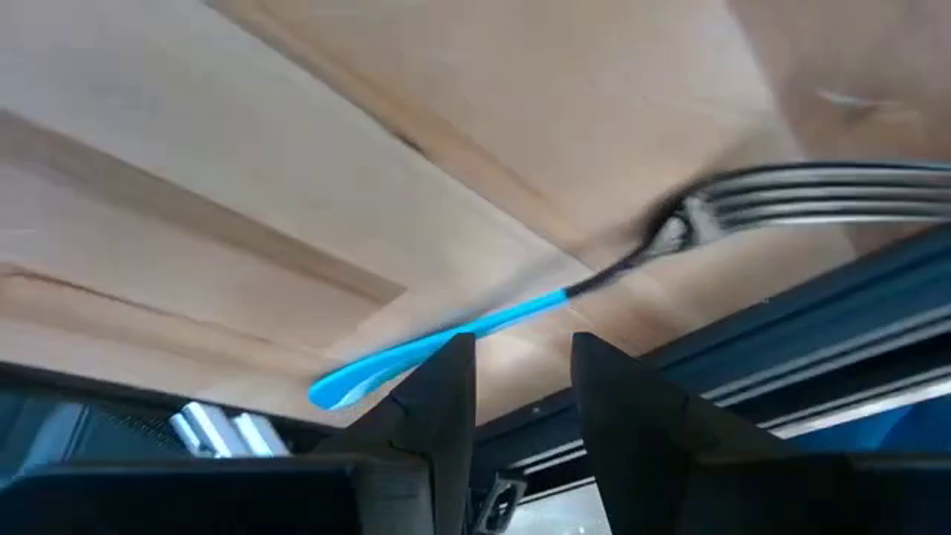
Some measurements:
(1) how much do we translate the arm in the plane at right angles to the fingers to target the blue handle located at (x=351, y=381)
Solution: You'd go 0.050 meters to the left and 0.025 meters down.
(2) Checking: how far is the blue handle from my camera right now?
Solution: Around 0.142 meters.
